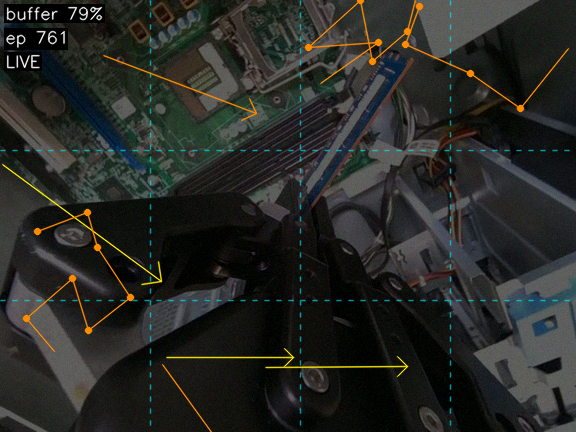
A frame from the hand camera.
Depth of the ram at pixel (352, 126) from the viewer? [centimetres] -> Approximately 14.0 centimetres.
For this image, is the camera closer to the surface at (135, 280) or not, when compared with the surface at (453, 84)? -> yes
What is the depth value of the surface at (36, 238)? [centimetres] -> The camera is 6.3 centimetres from the surface at (36, 238).
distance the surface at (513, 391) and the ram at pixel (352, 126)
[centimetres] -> 17.6 centimetres
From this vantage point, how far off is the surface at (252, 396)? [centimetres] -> Around 6.2 centimetres.
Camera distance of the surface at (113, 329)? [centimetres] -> I'd say 6.7 centimetres.
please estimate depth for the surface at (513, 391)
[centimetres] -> 19.6 centimetres.
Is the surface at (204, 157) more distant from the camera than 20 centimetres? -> yes
